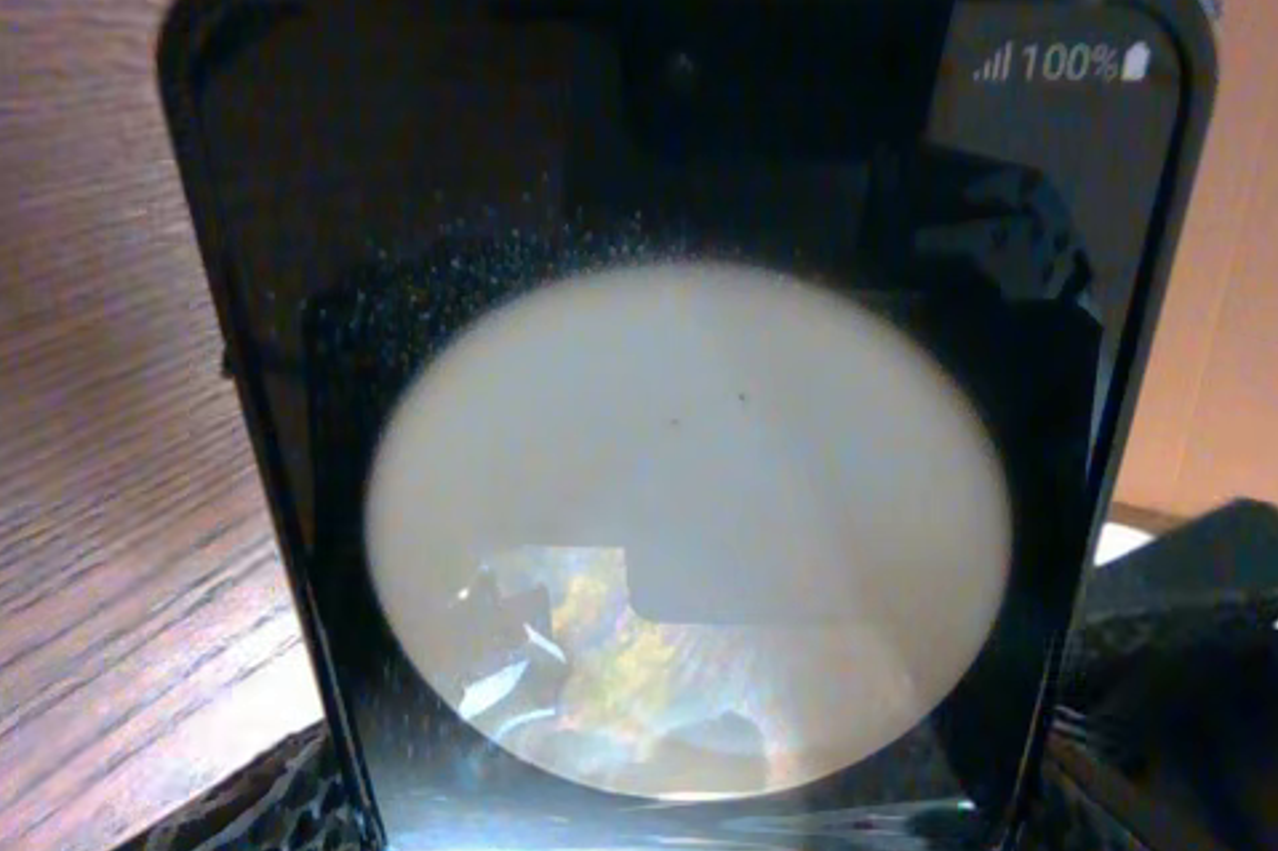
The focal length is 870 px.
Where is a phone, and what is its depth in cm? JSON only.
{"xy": [687, 265], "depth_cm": 7.0}
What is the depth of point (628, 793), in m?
0.092
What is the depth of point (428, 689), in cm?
8.6
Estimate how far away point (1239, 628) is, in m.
0.159
